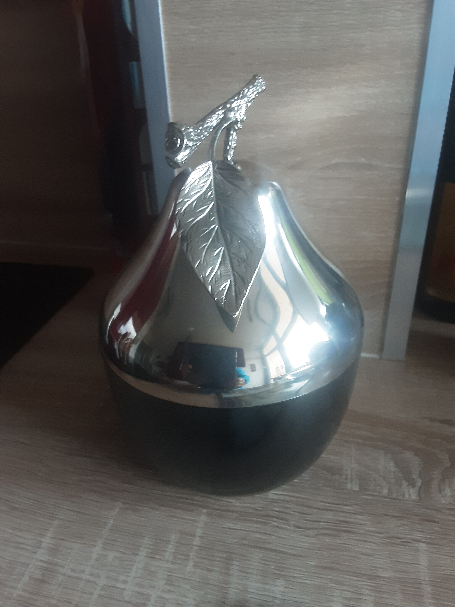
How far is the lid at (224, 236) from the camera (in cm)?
26.2
